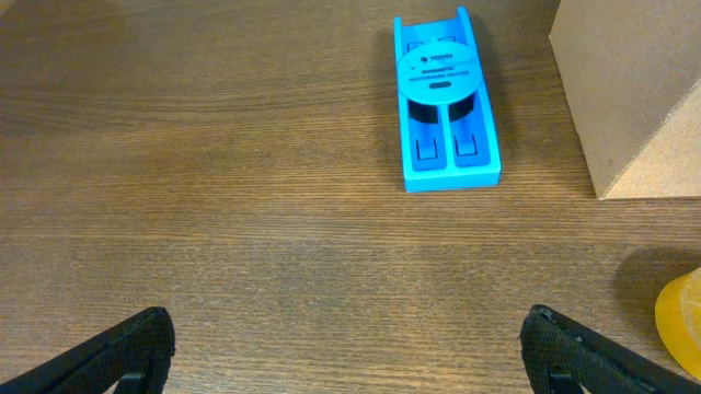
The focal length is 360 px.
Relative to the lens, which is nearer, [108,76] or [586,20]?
[586,20]

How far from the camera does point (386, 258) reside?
0.647 ft

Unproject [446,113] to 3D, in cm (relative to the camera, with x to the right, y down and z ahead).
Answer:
(5.5, -4.9, 20.5)

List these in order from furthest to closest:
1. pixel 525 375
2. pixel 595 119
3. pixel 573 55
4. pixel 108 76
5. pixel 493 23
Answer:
pixel 108 76 → pixel 493 23 → pixel 573 55 → pixel 595 119 → pixel 525 375

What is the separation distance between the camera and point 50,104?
0.336 meters

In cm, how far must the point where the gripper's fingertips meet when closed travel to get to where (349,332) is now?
9.4

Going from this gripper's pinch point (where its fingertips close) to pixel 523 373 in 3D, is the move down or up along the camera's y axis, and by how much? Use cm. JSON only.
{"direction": "down", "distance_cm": 4.5}

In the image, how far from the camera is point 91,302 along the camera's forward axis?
0.726 feet

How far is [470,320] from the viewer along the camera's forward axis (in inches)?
6.83

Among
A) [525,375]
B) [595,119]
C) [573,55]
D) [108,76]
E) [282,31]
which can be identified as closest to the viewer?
[525,375]

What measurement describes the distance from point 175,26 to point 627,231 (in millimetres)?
411

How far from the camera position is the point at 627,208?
18.3 cm

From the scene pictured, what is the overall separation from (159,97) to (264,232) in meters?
0.179

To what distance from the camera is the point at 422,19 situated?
28.7 centimetres

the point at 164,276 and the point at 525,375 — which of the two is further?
the point at 164,276

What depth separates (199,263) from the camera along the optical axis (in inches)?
8.64

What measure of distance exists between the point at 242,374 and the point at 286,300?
43 millimetres

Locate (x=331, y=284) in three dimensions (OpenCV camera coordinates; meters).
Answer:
(-0.011, 0.048, 0.197)

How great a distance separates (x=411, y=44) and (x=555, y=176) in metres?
0.140

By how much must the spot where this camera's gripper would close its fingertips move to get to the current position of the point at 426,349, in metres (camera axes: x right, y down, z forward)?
(0.037, 0.040, 0.076)

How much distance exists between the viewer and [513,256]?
18.4 cm

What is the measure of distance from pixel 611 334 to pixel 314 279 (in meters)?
0.145

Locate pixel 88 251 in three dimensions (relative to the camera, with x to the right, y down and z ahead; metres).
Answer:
(-0.181, 0.037, 0.241)

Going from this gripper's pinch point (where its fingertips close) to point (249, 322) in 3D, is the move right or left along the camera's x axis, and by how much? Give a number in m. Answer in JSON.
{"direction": "left", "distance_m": 0.056}

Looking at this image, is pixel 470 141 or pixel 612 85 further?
pixel 470 141

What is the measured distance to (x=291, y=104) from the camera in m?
0.269

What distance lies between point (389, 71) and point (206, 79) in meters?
0.159
